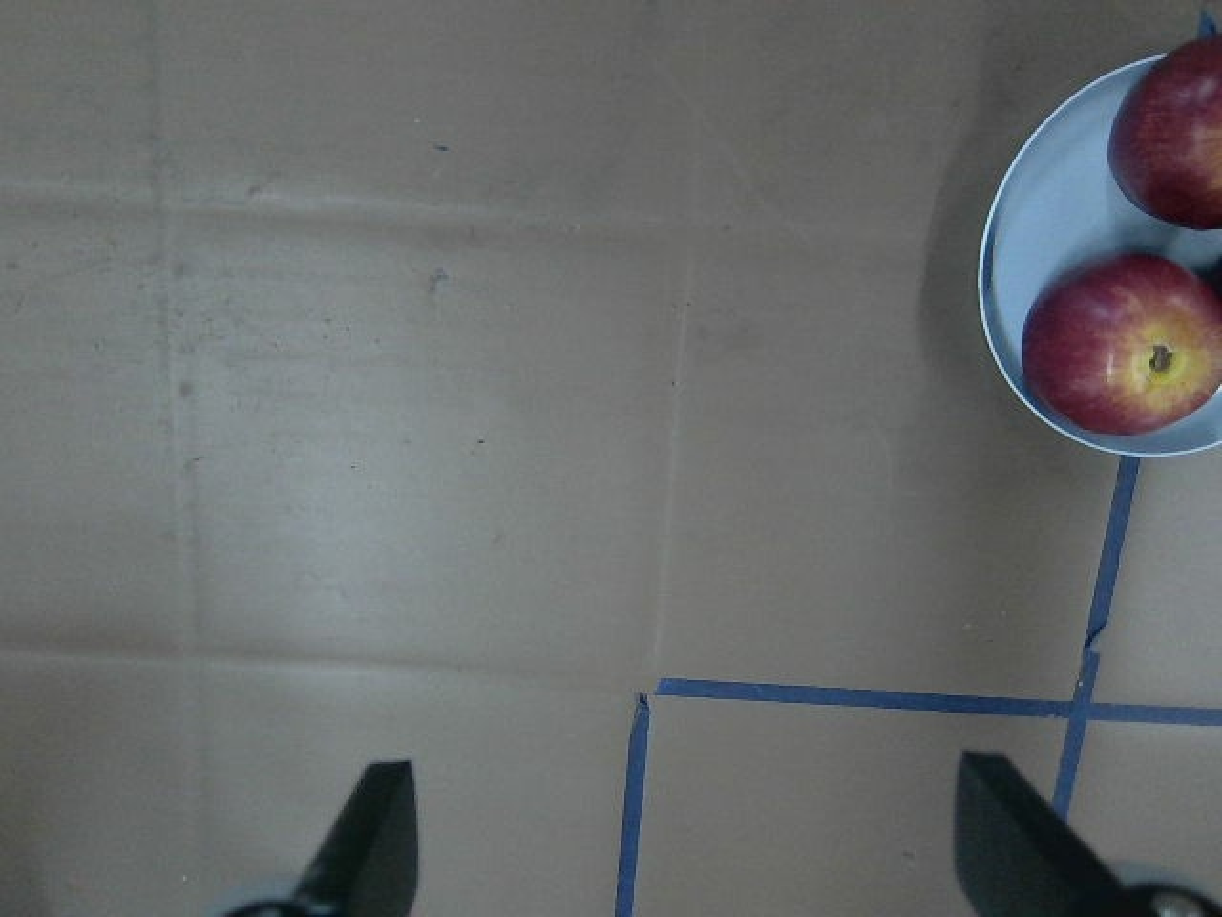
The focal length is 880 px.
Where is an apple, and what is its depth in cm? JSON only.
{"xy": [1121, 339], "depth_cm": 36.4}
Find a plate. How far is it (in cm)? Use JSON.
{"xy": [1062, 214], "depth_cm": 41.6}
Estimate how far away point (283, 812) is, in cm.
49.3
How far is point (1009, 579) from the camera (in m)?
0.463
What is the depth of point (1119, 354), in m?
0.365
